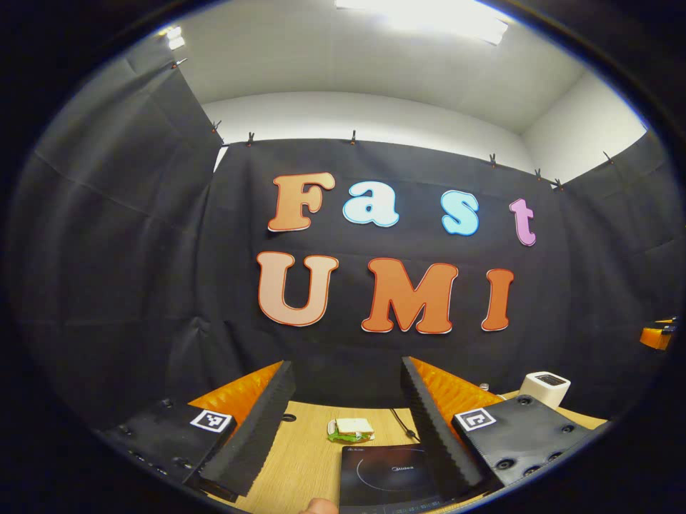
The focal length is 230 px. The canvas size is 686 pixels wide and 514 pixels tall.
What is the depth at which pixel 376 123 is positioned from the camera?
1.655 metres

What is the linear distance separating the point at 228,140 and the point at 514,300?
5.830 feet

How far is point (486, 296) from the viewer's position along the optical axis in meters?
0.800

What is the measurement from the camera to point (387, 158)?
983 mm

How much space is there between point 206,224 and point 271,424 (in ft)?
3.175

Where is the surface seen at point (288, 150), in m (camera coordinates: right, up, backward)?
(-0.276, 0.612, -1.021)

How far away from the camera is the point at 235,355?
0.796m

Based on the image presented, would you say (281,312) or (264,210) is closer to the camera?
(281,312)

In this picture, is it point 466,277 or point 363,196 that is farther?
point 363,196

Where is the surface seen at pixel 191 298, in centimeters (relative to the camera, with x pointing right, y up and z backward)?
(-58.9, -18.3, -73.7)

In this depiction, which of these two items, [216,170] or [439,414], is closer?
[439,414]

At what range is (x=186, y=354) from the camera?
63.1 centimetres

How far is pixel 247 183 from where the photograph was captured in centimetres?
97.2

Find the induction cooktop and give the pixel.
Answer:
[391, 478]

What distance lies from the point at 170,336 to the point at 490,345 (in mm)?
1254

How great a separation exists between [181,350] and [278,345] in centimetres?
38.7

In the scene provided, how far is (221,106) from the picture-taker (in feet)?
5.604

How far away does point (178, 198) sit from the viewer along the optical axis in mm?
668
